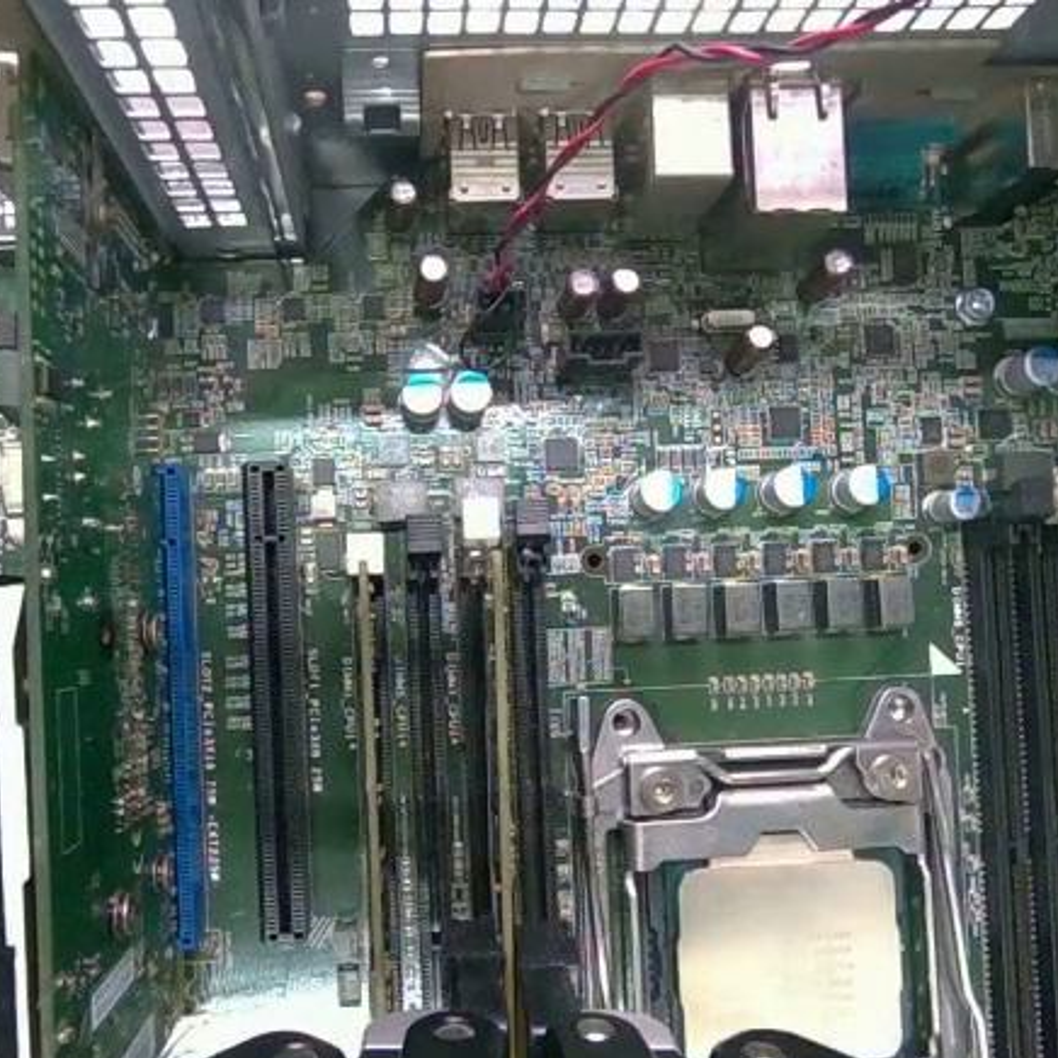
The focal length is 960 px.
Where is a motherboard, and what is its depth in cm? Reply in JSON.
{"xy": [107, 362], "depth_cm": 14.7}
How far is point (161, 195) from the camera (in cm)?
16.2
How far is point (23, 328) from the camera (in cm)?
11.8
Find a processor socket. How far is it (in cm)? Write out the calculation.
Position in the image: (780, 925)
Edges: (677, 953), (902, 944)
Span in the image = sqrt((902 - 677)**2 + (953 - 944)**2) = 225 px
Real span ~ 4.4 cm
Distance from the camera = focal length * real span / span in the image = 960 * 4.4 / 225 = 18.8 cm
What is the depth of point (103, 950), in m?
0.134
